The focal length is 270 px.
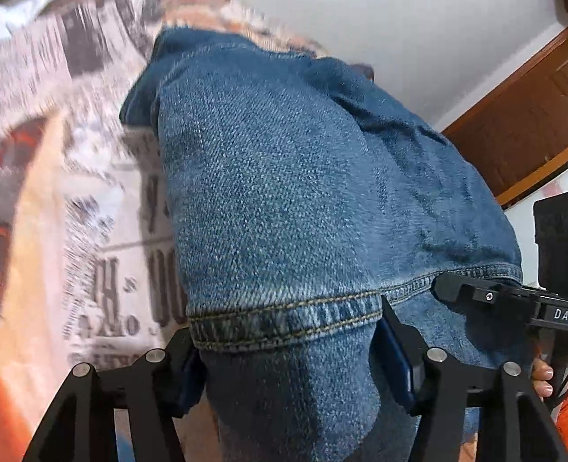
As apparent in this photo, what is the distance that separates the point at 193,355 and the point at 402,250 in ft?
0.387

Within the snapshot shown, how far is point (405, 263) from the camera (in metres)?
0.142

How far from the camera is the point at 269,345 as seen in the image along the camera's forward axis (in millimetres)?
69

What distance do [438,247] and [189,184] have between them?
151 mm

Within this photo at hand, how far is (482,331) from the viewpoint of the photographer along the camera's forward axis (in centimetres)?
13.7

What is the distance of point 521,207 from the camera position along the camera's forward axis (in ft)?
2.952

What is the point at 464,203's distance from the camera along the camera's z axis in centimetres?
17.1

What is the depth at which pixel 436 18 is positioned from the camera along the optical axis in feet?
3.394

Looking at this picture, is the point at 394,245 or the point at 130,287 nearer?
the point at 394,245

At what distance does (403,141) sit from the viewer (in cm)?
16.6

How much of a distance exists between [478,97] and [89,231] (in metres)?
2.393

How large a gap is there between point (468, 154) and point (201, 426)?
86.25 inches

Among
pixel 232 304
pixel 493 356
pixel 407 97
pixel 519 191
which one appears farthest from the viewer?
pixel 407 97

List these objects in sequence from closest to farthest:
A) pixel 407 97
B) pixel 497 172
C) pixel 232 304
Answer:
pixel 232 304
pixel 497 172
pixel 407 97

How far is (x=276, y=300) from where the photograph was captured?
71 millimetres

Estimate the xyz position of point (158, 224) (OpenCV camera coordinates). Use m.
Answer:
(-0.104, -0.005, 0.209)

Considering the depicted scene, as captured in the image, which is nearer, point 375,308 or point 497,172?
point 375,308

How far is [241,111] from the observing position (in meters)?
0.101

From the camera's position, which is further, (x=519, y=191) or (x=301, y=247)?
(x=519, y=191)

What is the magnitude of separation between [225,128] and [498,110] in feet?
7.325

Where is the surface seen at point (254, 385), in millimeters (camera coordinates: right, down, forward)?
(-9, 44, 69)

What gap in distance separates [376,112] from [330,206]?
100 mm

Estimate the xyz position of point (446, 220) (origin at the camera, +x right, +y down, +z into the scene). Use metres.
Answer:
(0.111, -0.007, 0.163)
